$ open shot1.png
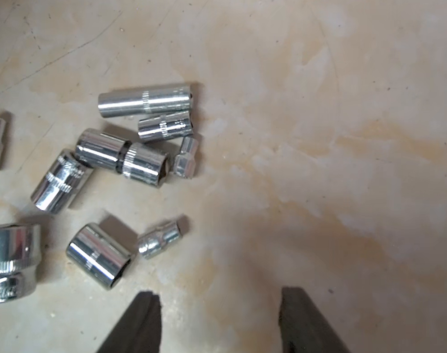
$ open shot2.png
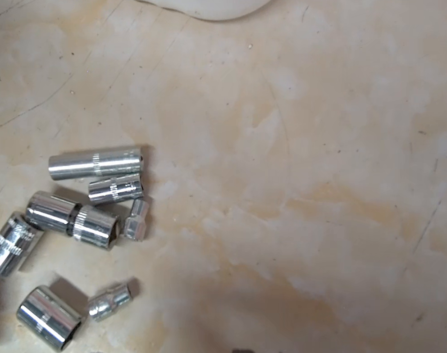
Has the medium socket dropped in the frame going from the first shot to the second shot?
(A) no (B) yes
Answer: B
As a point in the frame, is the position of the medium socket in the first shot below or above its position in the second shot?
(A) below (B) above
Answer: B
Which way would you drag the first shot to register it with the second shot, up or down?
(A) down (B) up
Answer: A
